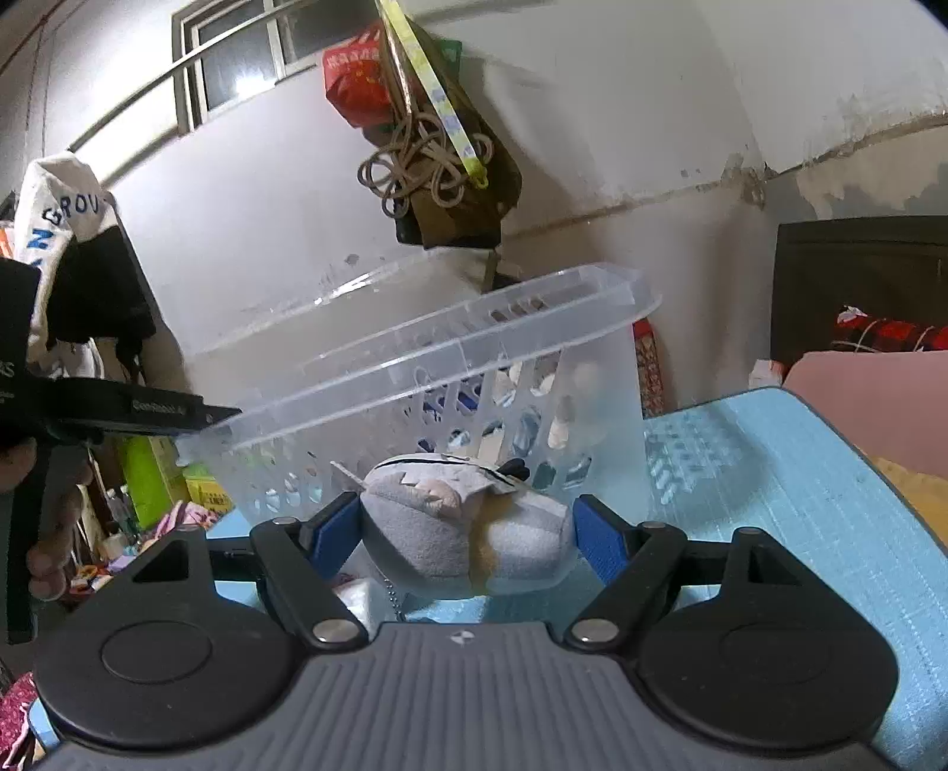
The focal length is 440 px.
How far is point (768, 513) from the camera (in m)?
0.176
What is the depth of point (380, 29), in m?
0.754
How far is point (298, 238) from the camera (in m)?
1.033
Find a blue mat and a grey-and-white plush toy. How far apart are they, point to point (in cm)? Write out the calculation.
Blue mat: at (771, 475), depth ≈ 20.0 cm
Grey-and-white plush toy: at (468, 534), depth ≈ 12.0 cm
Offset in the image plane ≈ 16.7 cm
Depth offset = 20.0 - 12.0 = 8.0 cm
Distance = sqrt(offset in the image plane^2 + depth offset^2) = sqrt(16.7^2 + 8.0^2) = 18.5 cm
